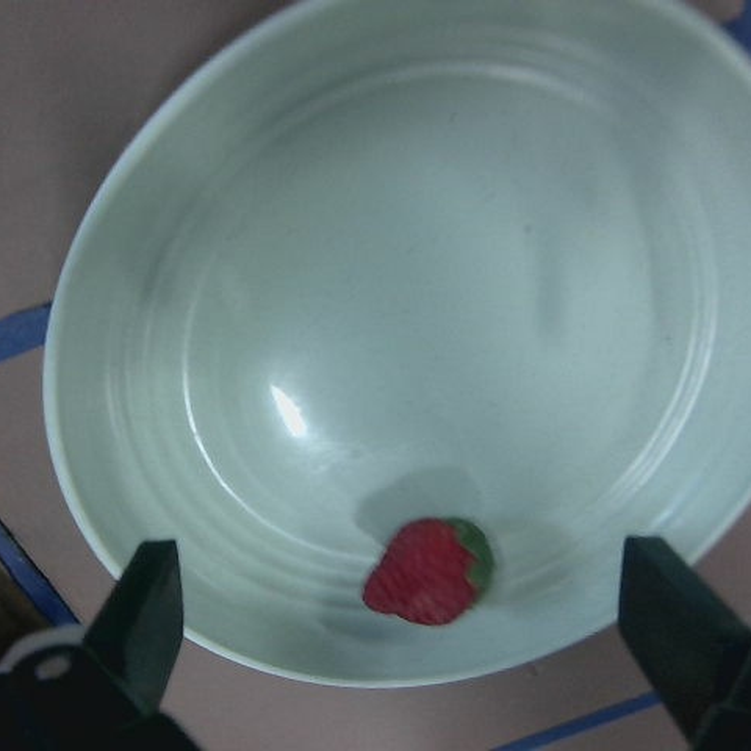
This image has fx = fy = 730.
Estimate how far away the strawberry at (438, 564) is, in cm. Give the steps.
Actual size ≈ 3.5 cm
Edges: (405, 619), (466, 520)
Size in pixels = √((466 - 405)² + (619 - 520)²) = 116 px
Depth = focal length × actual size / size in pixels = 730 × 3.5 / 116 = 22.0 cm
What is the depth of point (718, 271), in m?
0.189
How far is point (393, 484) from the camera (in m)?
0.213
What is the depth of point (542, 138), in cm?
17.3
